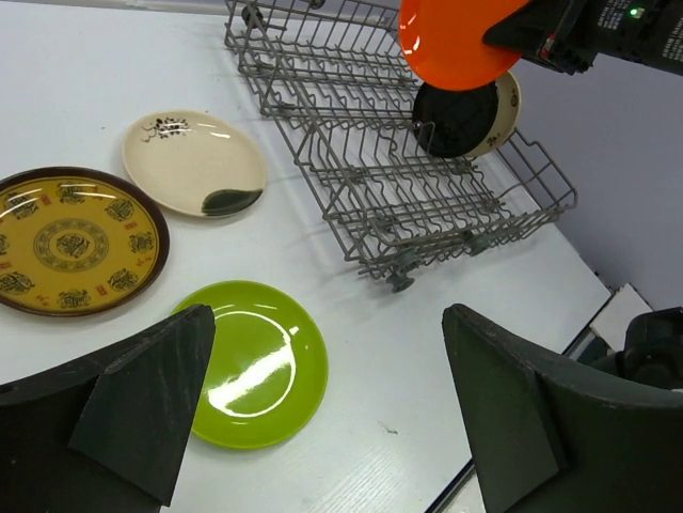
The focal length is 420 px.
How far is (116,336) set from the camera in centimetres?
33.5

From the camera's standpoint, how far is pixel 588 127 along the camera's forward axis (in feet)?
2.342

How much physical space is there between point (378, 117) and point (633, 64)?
15.87 inches

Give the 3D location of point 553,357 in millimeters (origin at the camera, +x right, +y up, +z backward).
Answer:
(47, -21, -93)

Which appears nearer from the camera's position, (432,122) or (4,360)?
(4,360)

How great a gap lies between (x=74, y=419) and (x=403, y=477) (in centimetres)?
36.7

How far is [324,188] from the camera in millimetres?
533

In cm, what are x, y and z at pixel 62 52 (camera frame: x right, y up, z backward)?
(-31.3, 23.2, -45.8)

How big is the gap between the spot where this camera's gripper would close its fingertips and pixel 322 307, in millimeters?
292

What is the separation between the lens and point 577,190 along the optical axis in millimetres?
758

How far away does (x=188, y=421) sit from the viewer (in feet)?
0.415

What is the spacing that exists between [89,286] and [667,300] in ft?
2.823

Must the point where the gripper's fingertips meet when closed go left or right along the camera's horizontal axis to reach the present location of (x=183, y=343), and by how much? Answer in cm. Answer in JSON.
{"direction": "left", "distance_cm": 4.2}

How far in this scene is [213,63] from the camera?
22.11 inches

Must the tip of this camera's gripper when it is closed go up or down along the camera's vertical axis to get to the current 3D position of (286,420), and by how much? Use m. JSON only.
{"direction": "down", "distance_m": 0.117}

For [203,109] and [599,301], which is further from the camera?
[599,301]

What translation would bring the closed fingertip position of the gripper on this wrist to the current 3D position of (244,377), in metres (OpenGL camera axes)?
(-0.080, -0.083, -0.210)

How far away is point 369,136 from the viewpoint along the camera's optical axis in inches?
25.01

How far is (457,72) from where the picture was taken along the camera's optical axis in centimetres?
44.9

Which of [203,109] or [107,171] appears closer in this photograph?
[107,171]

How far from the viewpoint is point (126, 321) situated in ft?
1.129

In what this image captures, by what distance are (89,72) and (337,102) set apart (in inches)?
13.07

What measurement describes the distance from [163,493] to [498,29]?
0.473 meters

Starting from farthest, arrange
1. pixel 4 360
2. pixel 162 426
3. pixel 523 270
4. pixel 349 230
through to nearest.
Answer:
pixel 523 270
pixel 349 230
pixel 4 360
pixel 162 426

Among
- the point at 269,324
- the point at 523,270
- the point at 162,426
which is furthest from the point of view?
the point at 523,270

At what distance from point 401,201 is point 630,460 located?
0.540 meters

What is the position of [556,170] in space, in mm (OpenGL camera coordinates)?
(394, 171, -771)
